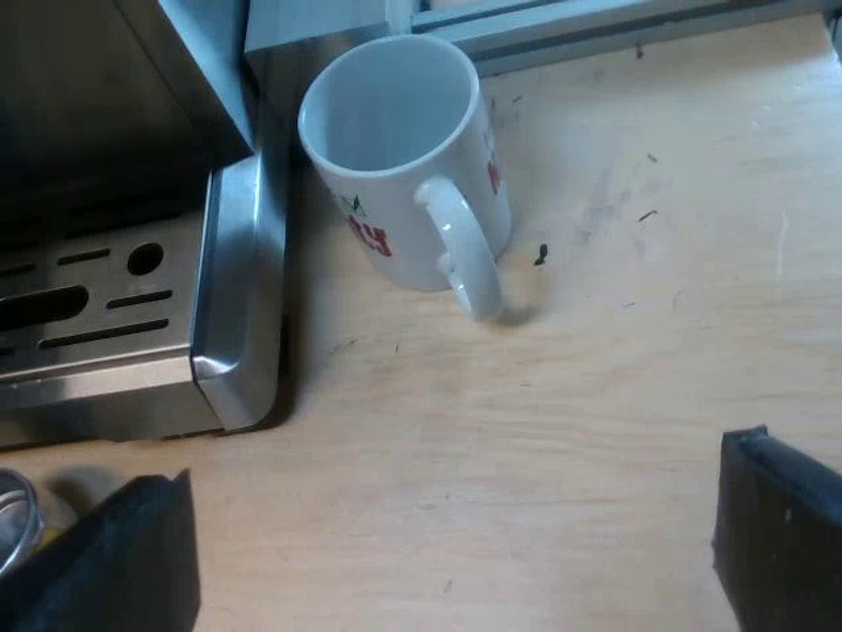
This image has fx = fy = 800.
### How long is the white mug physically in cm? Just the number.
13

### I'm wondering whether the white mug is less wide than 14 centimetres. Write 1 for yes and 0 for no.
1

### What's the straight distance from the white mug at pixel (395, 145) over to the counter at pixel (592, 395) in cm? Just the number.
16

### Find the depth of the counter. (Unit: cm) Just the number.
36

